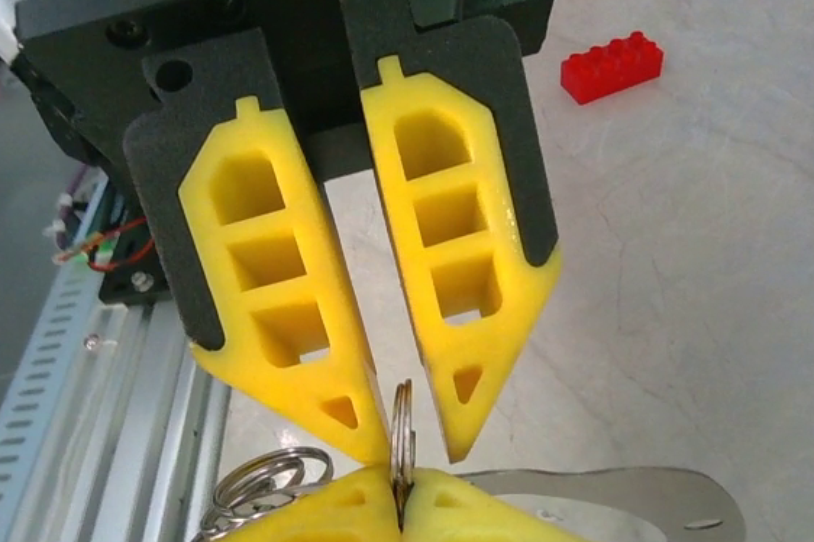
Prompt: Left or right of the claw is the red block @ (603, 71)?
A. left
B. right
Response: B

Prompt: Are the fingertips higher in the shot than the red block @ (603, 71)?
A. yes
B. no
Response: B

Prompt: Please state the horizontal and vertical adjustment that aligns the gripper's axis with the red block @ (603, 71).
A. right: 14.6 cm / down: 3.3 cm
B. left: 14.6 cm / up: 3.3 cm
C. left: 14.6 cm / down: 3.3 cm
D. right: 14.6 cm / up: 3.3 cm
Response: D

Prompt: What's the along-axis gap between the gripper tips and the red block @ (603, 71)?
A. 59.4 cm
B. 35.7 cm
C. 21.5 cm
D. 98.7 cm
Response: B

